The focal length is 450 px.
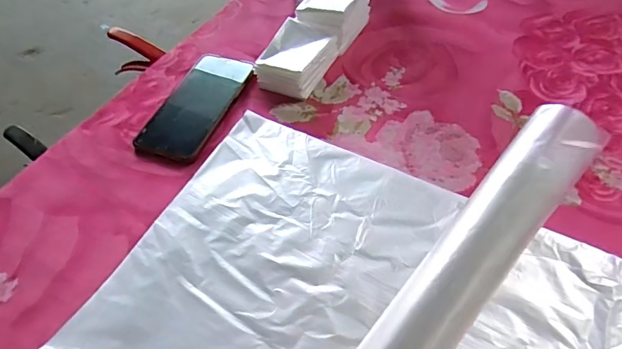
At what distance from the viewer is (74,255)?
1.371 feet

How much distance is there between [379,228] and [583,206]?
0.633 ft

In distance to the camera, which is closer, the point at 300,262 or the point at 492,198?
the point at 492,198

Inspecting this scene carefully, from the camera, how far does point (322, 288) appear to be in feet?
1.243

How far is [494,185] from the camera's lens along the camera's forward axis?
26.5 cm

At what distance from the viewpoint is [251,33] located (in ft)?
2.012

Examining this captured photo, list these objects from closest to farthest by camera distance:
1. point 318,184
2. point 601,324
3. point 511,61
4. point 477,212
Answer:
point 477,212
point 601,324
point 318,184
point 511,61

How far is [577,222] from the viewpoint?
1.357 ft

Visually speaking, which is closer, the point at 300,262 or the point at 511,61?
the point at 300,262

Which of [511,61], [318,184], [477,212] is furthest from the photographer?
[511,61]

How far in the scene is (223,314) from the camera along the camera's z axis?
372mm

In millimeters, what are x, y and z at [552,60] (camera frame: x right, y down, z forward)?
(285, -135, 537)

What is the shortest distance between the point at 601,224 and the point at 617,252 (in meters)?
0.028

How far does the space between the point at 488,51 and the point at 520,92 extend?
0.070 metres

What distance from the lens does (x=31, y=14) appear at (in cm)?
164.6

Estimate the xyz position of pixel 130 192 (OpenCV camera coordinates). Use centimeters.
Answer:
(-18.1, 1.8, 45.7)

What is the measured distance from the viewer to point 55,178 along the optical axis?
18.50 inches

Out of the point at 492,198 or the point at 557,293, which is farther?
the point at 557,293

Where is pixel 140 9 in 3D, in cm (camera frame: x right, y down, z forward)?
(-67.8, -65.6, 181.1)

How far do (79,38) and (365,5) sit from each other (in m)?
1.339

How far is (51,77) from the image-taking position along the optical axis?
1436 mm

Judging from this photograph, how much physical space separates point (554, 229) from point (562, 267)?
0.139 feet

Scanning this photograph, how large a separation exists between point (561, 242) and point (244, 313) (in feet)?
0.913
